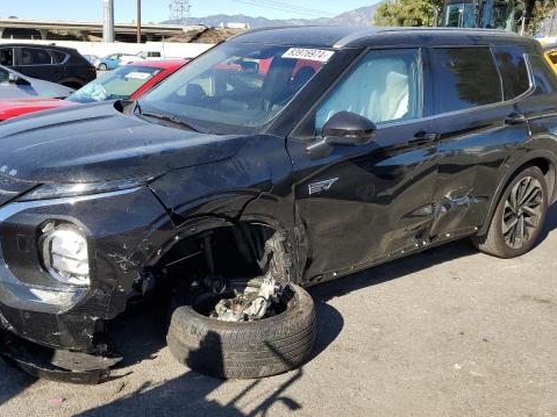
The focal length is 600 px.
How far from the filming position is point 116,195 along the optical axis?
9.44ft

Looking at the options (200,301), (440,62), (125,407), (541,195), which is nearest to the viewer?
(125,407)

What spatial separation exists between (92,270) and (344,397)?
151 cm

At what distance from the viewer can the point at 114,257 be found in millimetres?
2849

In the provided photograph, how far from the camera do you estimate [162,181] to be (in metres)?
3.00

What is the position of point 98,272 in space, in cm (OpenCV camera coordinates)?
(-86, 31, 284)

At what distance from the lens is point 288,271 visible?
3.60 metres

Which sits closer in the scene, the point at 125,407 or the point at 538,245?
the point at 125,407

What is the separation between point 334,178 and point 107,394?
1788 millimetres

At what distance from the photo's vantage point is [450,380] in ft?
11.6

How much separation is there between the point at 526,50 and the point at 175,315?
3.97 m

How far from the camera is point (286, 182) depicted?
136 inches

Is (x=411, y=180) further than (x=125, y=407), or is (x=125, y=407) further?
(x=411, y=180)

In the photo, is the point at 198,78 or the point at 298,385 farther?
the point at 198,78

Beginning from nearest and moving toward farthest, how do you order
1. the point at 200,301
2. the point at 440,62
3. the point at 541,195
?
the point at 200,301 < the point at 440,62 < the point at 541,195

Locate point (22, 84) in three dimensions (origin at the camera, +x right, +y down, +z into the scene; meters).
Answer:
(-4.44, -2.16, 10.37)

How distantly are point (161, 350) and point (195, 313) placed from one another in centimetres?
44

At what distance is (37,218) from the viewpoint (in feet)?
9.28

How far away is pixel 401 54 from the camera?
429 centimetres

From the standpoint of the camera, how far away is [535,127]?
5.22 meters

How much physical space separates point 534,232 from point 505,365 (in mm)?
2285

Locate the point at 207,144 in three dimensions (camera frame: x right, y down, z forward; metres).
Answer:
(-0.39, -0.35, 3.29)

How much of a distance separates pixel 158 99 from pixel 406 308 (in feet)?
7.85
